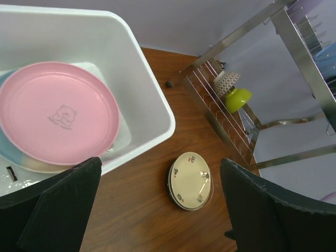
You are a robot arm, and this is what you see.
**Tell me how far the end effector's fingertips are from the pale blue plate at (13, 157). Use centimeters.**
28.9

